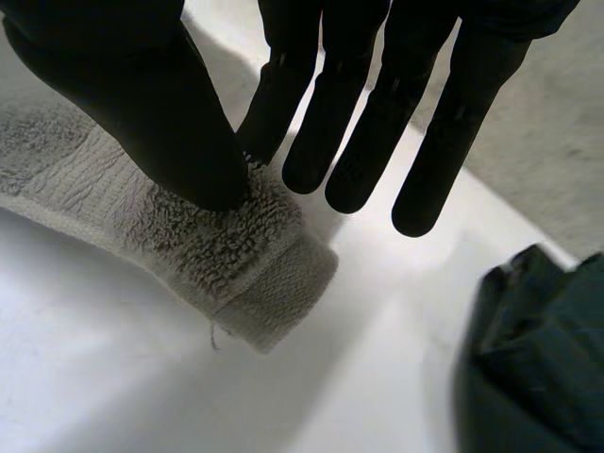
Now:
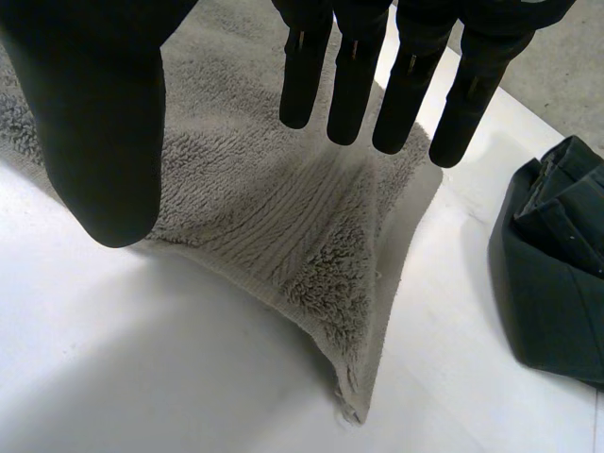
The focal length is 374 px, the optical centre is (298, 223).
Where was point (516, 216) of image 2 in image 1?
[483, 348]
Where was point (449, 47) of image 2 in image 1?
[419, 131]
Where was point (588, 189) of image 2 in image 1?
[557, 333]
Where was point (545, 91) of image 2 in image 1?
[512, 179]
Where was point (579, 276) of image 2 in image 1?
[553, 441]
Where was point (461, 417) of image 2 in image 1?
out of view
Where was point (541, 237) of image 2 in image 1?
[509, 381]
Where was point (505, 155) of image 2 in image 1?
[473, 255]
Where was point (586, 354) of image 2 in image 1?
out of view
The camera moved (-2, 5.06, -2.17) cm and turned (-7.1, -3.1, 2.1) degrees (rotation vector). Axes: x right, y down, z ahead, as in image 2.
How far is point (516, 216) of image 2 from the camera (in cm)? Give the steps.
Same point in image 1: (483, 348)
Lens distortion: small
Corrected for the turn = (483, 348) rotated by (7.1, 3.1, -2.1) degrees = (506, 294)
Shift in y = 294 - 216 = 78 px
Pixels from centre = 294 - 223 = 71 px
Depth = (focal length * move down - pixels from centre * move ahead) / shift = (374 * 5.06 - 71 * (-2.17)) / 78 = (1892.44 - (-154.07)) / 78 = 2046.51 / 78 = 26.2 cm
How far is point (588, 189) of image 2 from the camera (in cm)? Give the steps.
Same point in image 1: (557, 333)
Lens distortion: small
Corrected for the turn = (557, 333) rotated by (7.1, 3.1, -2.1) degrees = (584, 278)
Shift in y = 278 - 189 = 89 px
Pixels from centre = 278 - 223 = 55 px
Depth = (focal length * move down - pixels from centre * move ahead) / shift = (374 * 5.06 - 55 * (-2.17)) / 89 = (1892.44 - (-119.35)) / 89 = 2011.79 / 89 = 22.6 cm
